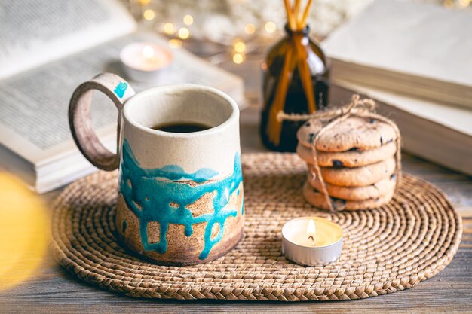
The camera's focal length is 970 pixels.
At what distance from the camera does the tealight candle near (x=311, y=241) appear in millimetres?
Answer: 635
is the point at (x=216, y=188) closer than 1000 mm to the camera
Return a boolean.
Answer: True
How far from the camera would you say the woven straw placemat is in millimetres?
Answer: 630
I want to know how far the point at (x=190, y=103) is from the camera. Measure in millimetres.
Answer: 642
